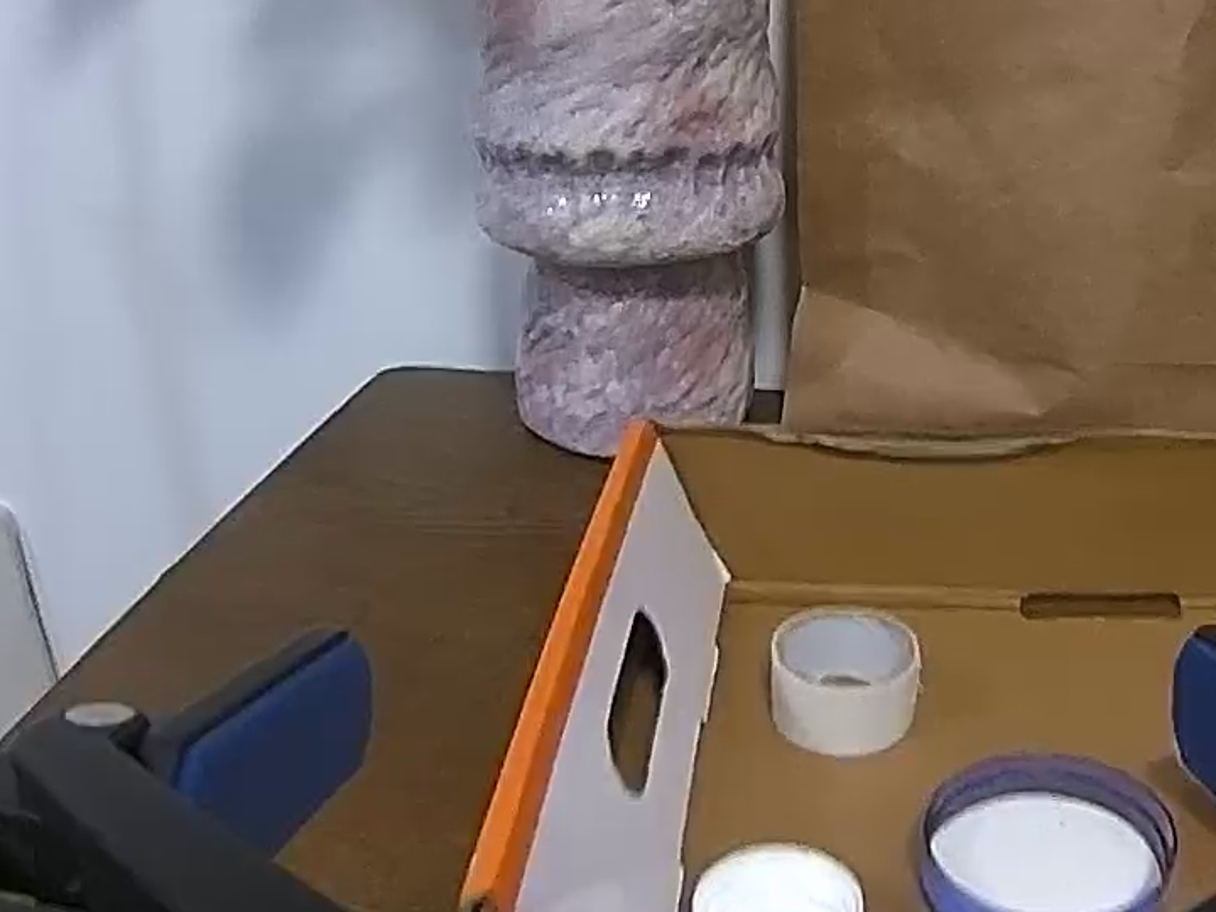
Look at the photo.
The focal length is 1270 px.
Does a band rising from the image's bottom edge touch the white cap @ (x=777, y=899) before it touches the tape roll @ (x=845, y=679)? yes
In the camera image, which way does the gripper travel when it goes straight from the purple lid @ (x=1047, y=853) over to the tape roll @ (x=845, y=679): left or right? left
